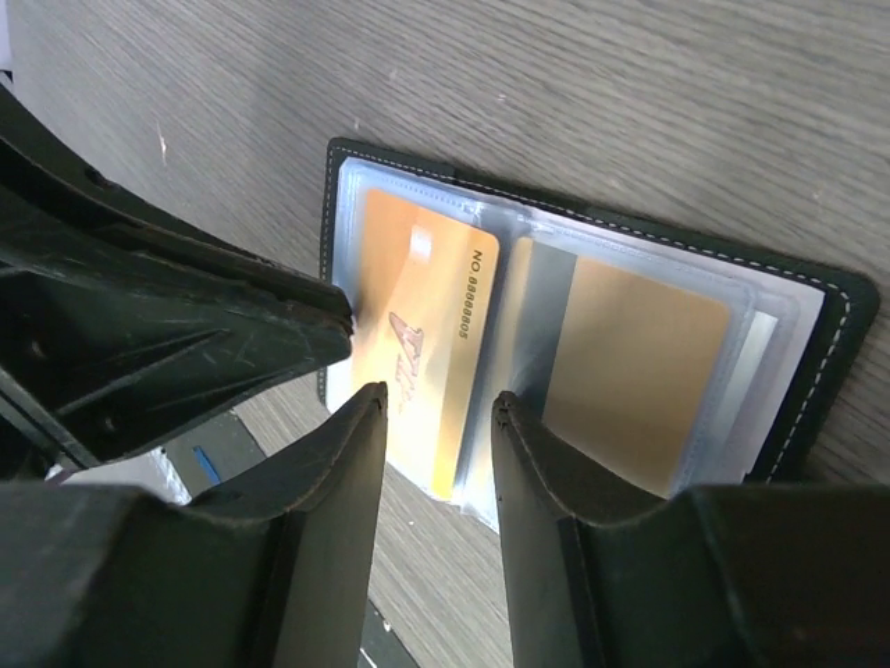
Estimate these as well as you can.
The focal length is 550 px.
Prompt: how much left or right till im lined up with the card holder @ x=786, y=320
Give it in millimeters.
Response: I'd say 66 millimeters to the right.

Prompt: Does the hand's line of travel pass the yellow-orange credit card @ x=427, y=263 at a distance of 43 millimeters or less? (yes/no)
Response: yes

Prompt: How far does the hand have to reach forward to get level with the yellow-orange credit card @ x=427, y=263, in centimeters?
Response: Roughly 3.3 centimeters.

